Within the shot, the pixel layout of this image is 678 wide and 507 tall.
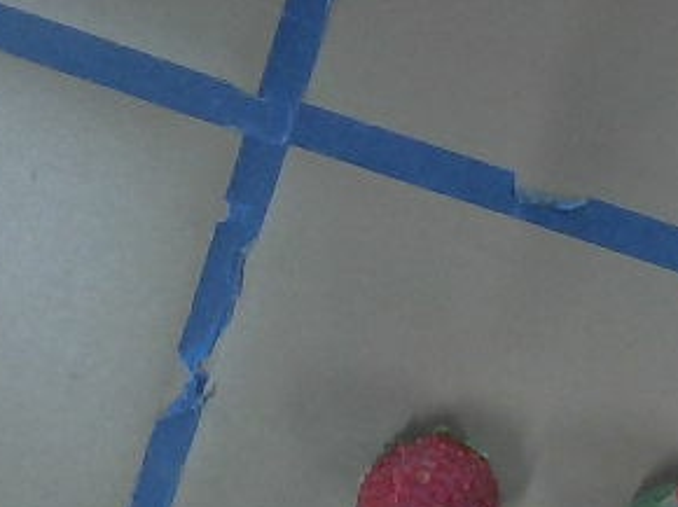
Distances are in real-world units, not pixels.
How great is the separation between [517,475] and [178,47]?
0.125 metres

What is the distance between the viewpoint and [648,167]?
0.230 metres

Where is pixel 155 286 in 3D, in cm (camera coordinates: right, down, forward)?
(-4.1, 0.7, 24.7)

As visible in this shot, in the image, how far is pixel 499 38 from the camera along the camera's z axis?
0.223 m

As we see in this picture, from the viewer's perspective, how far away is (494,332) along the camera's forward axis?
24.5 cm

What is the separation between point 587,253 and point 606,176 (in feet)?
0.059

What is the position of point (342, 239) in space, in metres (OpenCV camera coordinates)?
(0.001, -0.003, 0.240)

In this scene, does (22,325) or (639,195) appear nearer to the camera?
(639,195)

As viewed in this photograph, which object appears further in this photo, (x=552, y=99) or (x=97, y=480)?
(x=97, y=480)

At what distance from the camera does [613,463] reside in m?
0.254

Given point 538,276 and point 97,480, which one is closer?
point 538,276

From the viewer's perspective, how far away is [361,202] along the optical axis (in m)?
0.237

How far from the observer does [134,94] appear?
23.3 cm

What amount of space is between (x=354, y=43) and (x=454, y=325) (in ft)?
0.221

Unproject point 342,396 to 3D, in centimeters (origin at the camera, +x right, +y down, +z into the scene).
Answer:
(0.1, 3.3, 25.3)

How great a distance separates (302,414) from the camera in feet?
0.837

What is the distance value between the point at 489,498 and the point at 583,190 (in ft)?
0.231

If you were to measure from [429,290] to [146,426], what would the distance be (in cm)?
7.4

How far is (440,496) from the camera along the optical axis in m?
0.232

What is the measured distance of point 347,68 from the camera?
228mm

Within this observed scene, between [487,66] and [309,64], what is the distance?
0.037m
